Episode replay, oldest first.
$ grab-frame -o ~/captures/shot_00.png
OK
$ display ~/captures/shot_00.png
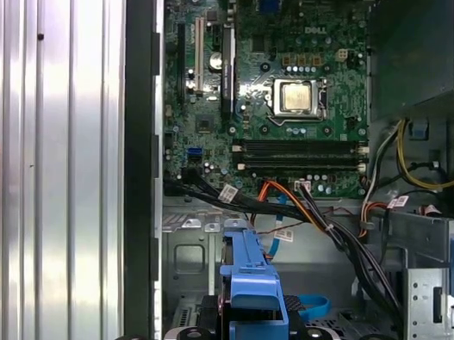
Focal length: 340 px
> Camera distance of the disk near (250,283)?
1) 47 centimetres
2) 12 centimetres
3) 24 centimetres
2
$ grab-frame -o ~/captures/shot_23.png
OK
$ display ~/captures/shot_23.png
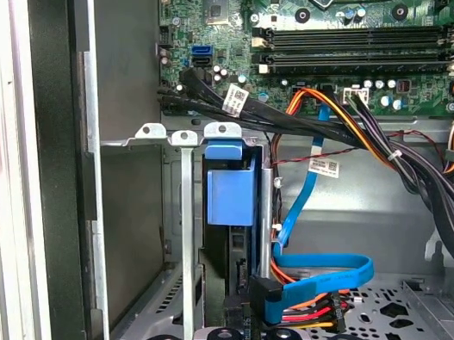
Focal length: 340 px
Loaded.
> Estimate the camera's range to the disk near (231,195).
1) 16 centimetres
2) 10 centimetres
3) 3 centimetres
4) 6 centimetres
1
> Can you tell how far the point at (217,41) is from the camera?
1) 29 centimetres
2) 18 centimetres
1
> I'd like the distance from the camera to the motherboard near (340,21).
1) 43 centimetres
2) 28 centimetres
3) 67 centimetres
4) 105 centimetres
2
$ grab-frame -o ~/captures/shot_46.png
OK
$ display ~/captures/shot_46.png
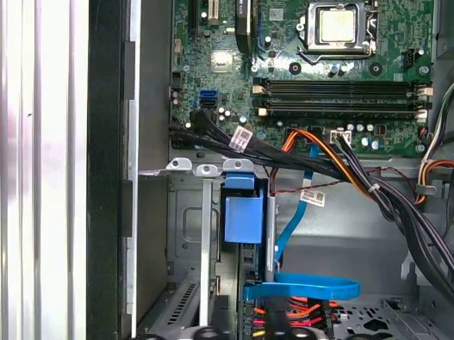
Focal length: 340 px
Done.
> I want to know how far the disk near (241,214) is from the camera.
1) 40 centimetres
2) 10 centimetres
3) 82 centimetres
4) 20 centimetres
4
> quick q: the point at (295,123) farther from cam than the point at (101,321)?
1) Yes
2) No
1
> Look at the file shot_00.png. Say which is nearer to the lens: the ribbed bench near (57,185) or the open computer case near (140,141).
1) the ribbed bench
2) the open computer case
2
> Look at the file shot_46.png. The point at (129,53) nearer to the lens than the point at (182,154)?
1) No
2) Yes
2
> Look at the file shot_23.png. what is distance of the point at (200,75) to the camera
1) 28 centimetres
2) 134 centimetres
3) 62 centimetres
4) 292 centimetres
1
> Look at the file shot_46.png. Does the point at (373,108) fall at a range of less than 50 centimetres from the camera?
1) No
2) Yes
2
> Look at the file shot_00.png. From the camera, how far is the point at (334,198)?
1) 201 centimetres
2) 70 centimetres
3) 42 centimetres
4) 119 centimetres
3
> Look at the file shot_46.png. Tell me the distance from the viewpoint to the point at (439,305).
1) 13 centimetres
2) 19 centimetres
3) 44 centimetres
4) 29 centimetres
4
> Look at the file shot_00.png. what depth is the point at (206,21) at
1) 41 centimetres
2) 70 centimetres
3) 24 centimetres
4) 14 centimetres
1
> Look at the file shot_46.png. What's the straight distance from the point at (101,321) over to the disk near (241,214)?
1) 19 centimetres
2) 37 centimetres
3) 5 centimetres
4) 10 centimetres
4
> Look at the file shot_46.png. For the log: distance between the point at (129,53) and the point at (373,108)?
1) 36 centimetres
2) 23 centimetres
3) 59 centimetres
2
